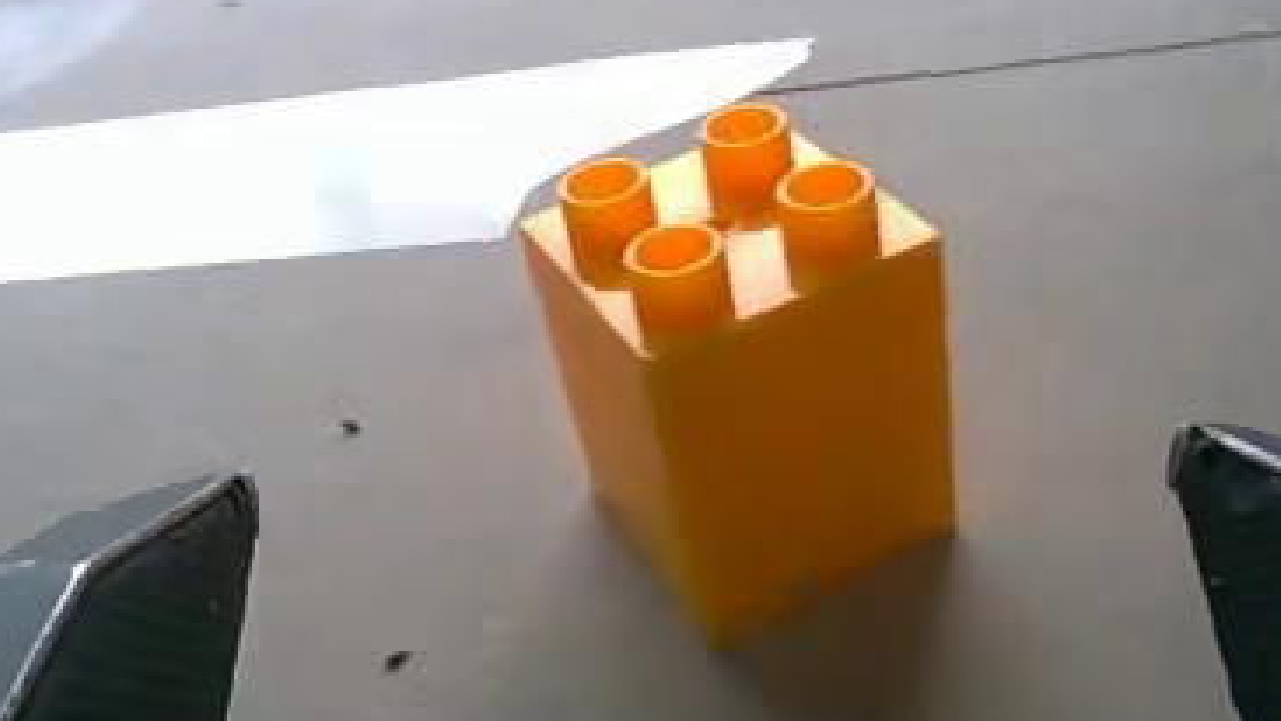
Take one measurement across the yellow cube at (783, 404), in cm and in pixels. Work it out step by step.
Real size: about 4.9 cm
Edges: (685, 155), (850, 572)
Size in pixels = sqrt((850 - 685)^2 + (572 - 155)^2) = 448 px
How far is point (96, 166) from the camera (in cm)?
27.4
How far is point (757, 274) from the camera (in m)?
0.136
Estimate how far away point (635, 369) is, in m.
0.134
